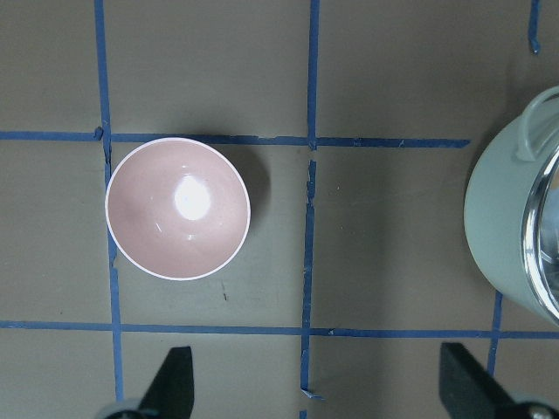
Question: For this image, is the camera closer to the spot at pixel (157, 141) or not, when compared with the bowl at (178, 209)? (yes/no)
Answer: yes

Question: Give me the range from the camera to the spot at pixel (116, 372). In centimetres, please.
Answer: 52.2

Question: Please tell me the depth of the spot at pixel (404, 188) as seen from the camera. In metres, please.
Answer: 0.478

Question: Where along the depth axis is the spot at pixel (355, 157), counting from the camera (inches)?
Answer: 18.6

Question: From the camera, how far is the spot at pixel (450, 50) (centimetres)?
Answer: 45.1

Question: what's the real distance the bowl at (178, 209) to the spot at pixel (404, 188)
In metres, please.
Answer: 0.269

